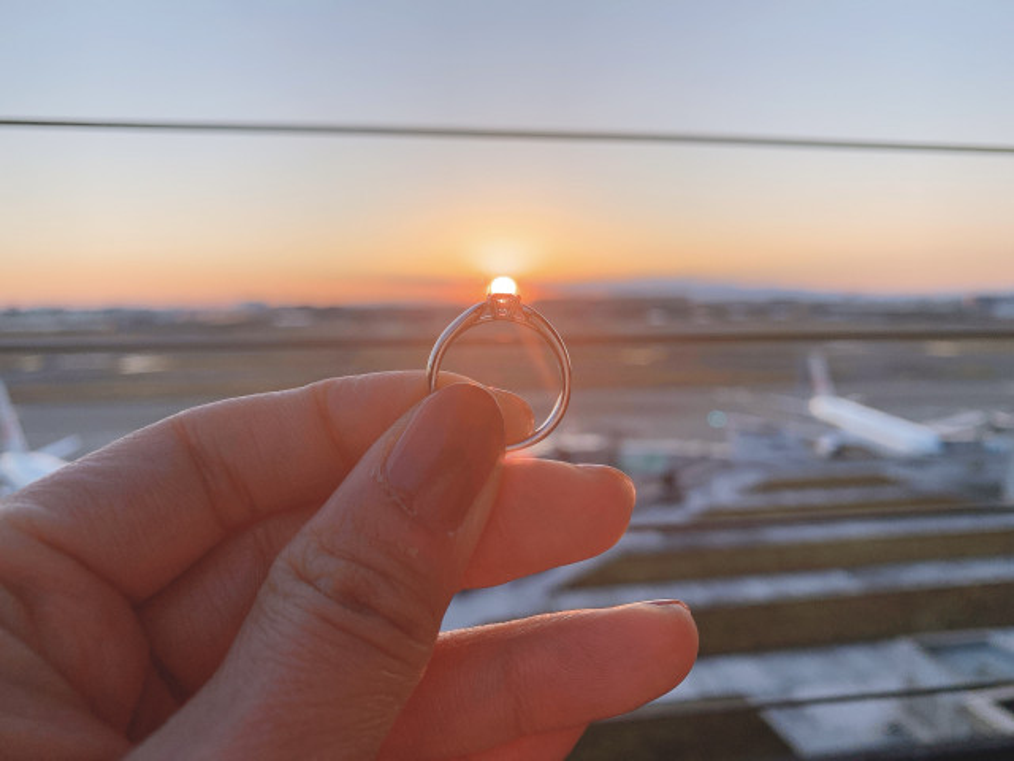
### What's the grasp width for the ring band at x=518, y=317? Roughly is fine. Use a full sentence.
The ring band at x=518, y=317 is roughly 0.02 m across.

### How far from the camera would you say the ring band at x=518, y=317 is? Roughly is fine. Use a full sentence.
From the viewpoint of this photo, the ring band at x=518, y=317 is 0.13 m away.

